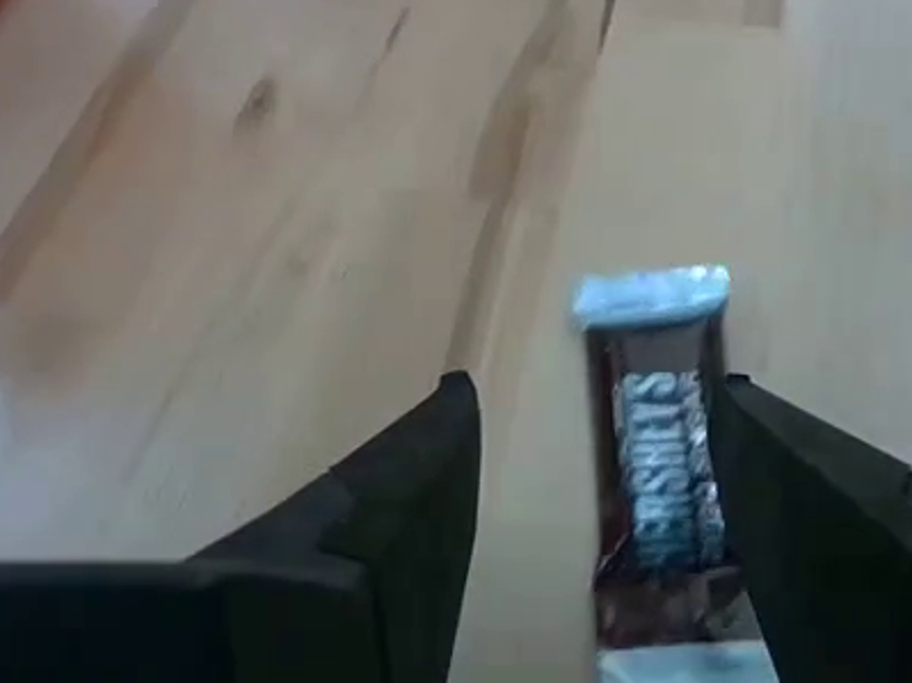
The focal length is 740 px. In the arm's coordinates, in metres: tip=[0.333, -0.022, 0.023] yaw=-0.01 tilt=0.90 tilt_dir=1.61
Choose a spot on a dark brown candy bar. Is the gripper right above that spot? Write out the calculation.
Dark brown candy bar: pixel (657, 460)
Going straight down, the gripper lands at: (596, 476)
Error right in the picture: about 0.011 m
Error up in the picture: about 0.002 m
Picture right, in the arm's axes = (cos(yaw), sin(yaw)) = (cos(-0.01), sin(-0.01)) = (1.000, -0.010)
Picture up, in the arm's axes = (-sin(yaw), cos(yaw)) = (0.010, 1.000)
Move = error right * picture right + error up * picture up = 0.011 * (1.000, -0.010) + 0.002 * (0.010, 1.000) = (0.011, 0.002) m
Goal = tip + move = (0.333, -0.022) + (0.011, 0.002) = (0.344, -0.020) m
Length of the move = sqrt(0.011^2 + 0.002^2) = 0.011 m
Lined up (within 0.02 m)? 0.011 < 0.02, so yes
